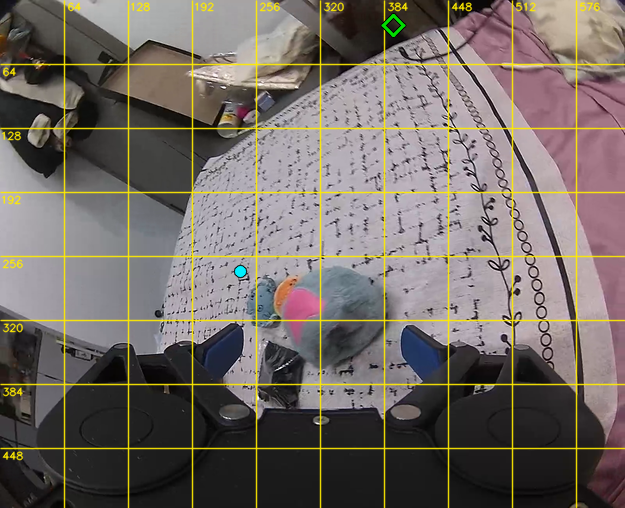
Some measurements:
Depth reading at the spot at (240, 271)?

435 mm.

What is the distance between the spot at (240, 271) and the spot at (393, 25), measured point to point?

766 mm.

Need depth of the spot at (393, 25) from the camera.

604 mm.

